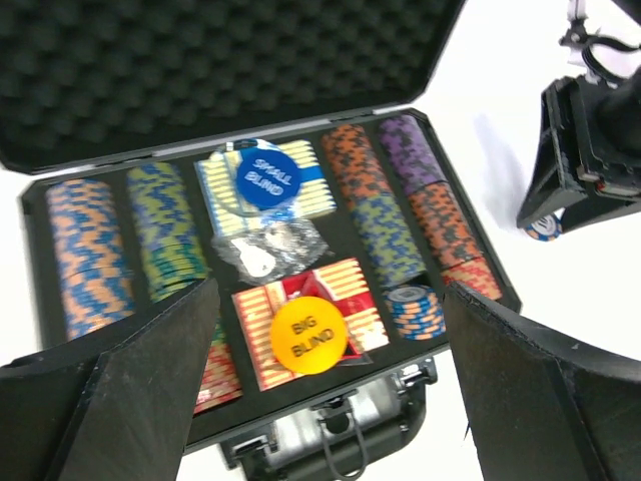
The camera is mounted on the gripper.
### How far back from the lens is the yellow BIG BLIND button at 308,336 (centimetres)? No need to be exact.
Roughly 25 cm.

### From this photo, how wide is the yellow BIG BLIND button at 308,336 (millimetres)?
Roughly 49 mm.

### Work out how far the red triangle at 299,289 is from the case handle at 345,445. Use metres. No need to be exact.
Roughly 0.12 m.

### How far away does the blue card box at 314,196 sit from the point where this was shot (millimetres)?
Roughly 299 mm.

